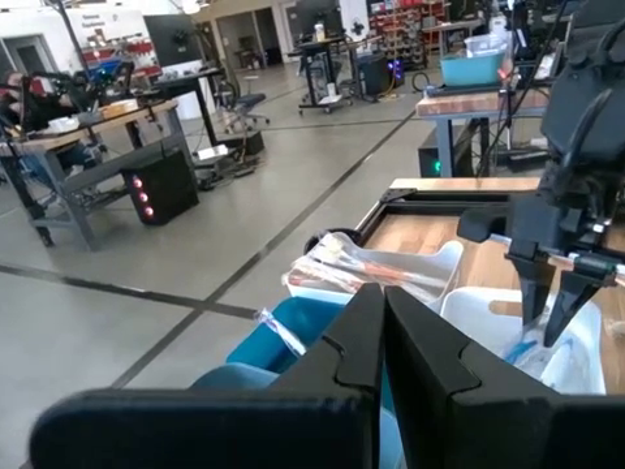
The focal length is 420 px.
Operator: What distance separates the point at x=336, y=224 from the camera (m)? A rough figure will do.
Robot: 2.8
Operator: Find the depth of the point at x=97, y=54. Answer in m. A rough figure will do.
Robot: 4.9
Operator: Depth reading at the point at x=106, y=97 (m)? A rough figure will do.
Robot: 3.6
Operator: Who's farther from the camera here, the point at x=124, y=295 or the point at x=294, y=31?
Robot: point at x=294, y=31
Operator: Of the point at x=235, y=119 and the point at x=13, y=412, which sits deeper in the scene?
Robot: point at x=235, y=119
